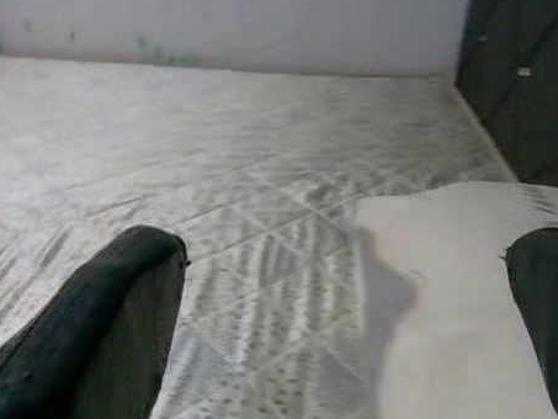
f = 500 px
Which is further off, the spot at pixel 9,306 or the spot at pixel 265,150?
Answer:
It's the spot at pixel 265,150.
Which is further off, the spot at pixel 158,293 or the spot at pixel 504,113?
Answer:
It's the spot at pixel 504,113.
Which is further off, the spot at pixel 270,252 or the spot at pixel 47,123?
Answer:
It's the spot at pixel 47,123.
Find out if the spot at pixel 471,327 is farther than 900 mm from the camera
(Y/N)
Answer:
N
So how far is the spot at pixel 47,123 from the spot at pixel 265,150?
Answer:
Looks like 450 mm.
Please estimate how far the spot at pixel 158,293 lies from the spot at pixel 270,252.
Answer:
About 614 mm.
